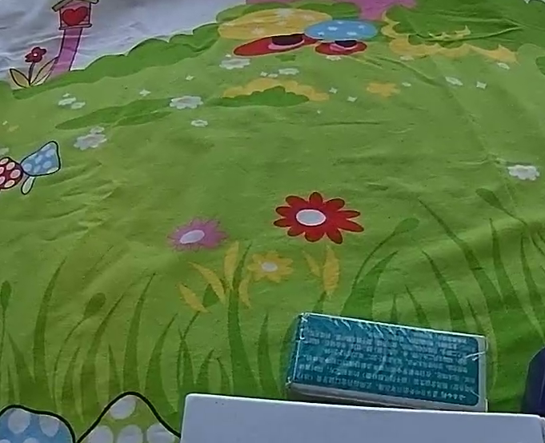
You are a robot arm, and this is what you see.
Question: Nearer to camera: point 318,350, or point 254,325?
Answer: point 318,350

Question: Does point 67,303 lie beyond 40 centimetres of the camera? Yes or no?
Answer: no

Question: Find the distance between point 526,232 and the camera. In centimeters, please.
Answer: 22.9

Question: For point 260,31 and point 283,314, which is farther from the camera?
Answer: point 260,31

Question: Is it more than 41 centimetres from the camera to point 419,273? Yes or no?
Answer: no

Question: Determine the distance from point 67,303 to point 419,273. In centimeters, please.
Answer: 16.3

